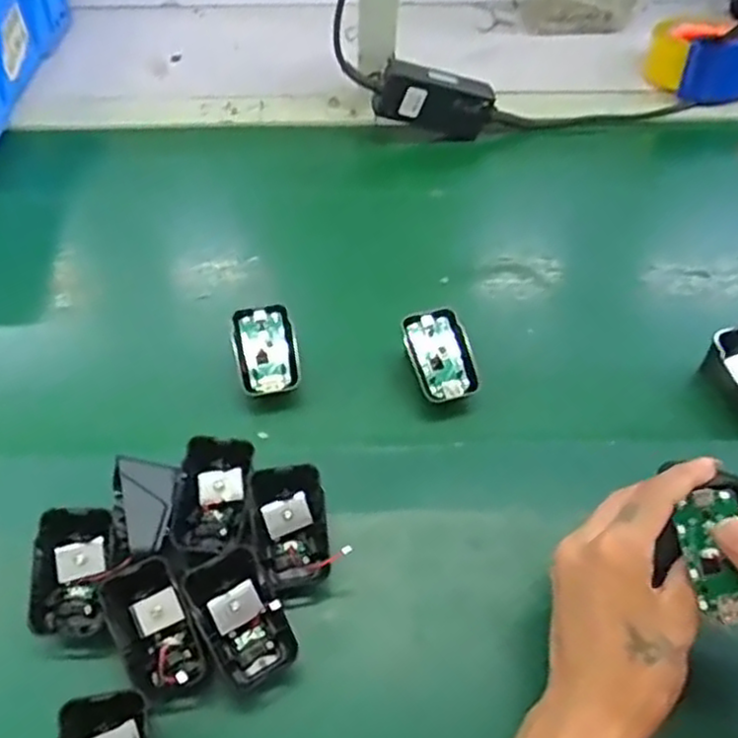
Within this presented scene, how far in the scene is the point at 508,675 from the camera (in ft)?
1.375

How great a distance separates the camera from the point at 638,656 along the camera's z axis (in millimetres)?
344

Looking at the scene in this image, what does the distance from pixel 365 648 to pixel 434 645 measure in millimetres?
41

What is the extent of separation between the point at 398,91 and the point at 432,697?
53.0 centimetres

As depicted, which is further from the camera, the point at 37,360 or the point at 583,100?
the point at 583,100

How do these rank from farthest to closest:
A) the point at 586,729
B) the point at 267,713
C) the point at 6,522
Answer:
the point at 6,522 → the point at 267,713 → the point at 586,729

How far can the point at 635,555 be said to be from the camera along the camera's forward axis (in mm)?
347

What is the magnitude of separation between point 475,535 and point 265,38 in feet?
2.152

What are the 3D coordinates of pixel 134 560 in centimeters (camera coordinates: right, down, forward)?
(-13.2, 10.8, 39.8)

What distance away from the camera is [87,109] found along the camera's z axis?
748 mm

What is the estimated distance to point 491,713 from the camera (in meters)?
0.412

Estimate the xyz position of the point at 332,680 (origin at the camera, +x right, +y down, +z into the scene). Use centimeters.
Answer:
(-2.1, 17.9, 41.4)

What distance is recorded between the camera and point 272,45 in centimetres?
80.9

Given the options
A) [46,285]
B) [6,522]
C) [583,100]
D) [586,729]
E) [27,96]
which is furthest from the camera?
[583,100]

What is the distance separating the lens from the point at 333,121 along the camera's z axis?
74.2cm

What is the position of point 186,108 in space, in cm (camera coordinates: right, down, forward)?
(-19.7, -28.2, 74.8)

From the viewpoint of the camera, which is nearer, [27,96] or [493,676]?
[493,676]

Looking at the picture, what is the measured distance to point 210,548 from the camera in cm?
43.8

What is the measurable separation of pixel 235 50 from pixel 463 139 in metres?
0.307

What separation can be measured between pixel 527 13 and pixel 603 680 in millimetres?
811

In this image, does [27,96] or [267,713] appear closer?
[267,713]

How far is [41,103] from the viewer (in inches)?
29.42

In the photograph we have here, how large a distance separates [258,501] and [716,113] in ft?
2.369
